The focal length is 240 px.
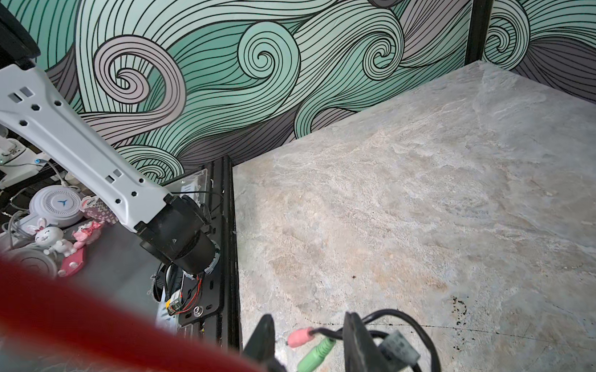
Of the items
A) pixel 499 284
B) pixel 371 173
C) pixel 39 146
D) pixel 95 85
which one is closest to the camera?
pixel 39 146

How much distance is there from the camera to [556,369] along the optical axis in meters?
0.23

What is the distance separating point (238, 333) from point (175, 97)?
49.5cm

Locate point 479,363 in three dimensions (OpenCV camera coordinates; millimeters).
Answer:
(197, 180, 256)

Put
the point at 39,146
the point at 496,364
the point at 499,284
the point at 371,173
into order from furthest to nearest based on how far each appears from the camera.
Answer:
the point at 371,173
the point at 499,284
the point at 39,146
the point at 496,364

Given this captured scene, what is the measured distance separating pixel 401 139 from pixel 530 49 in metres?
0.35

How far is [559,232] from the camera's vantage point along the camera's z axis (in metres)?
0.31

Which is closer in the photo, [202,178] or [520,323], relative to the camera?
[520,323]

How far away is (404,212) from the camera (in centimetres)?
40.5

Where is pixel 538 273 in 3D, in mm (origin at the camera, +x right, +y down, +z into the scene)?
(298, 102, 290)

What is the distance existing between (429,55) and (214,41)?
549mm

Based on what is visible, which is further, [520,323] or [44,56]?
[44,56]

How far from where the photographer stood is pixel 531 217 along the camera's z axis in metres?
0.34

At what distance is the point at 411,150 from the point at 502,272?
26.0 cm

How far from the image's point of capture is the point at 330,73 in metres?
0.62

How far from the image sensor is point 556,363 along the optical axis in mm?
237

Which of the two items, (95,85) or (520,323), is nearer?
(520,323)

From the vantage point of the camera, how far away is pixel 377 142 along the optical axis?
0.54 metres

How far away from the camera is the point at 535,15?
1.620 feet

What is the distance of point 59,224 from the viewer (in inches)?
24.23

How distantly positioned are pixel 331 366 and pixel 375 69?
627 millimetres

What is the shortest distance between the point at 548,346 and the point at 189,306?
1.528ft

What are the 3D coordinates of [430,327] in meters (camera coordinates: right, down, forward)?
(0.161, 0.162, 0.292)
